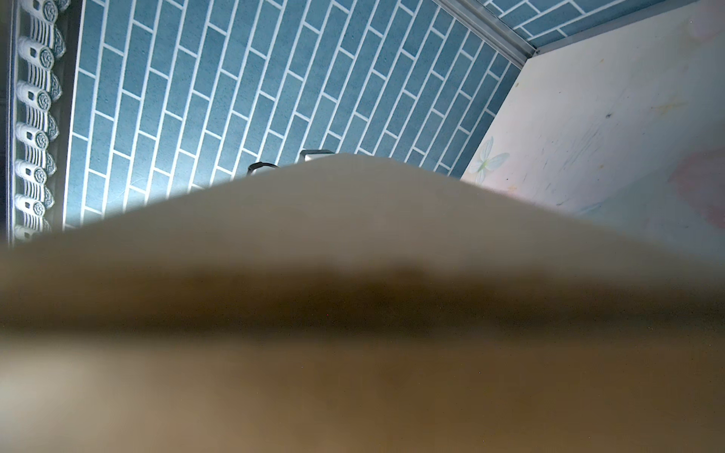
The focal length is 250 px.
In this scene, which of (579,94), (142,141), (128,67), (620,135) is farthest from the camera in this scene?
(142,141)

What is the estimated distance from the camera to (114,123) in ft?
1.810

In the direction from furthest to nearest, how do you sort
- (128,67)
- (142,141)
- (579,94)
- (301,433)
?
(142,141) → (128,67) → (579,94) → (301,433)

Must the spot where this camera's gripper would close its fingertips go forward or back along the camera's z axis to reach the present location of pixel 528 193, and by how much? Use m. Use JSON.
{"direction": "forward", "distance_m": 0.322}

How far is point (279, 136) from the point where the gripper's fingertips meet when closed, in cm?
61.3

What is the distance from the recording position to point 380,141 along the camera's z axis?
0.633m

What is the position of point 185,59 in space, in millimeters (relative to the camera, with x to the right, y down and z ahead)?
(-381, -344, 529)

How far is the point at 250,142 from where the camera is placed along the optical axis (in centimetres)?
59.9

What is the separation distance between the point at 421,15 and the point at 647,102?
0.446 meters

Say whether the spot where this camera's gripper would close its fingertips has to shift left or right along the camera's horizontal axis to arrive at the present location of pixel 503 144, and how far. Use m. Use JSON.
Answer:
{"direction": "right", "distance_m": 0.276}

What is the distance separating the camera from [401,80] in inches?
23.28

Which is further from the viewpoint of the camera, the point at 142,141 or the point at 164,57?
the point at 142,141

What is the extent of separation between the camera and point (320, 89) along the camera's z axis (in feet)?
1.898

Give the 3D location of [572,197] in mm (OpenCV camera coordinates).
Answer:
(274, -51, 344)

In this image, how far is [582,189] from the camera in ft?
1.105

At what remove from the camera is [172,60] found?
0.527m

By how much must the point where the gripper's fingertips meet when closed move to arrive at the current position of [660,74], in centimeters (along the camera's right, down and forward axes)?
(34.3, -23.1, 20.6)

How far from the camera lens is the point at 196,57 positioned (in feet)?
1.739

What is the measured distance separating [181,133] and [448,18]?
641 mm

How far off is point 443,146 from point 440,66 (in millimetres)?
167

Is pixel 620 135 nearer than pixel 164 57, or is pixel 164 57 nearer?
pixel 620 135

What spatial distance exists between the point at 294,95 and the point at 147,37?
291mm

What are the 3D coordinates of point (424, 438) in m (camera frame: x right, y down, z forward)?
(0.016, 0.054, 0.073)

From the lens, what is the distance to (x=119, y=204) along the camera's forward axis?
611 mm

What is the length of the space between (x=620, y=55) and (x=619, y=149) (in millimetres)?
152

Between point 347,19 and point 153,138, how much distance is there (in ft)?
1.617
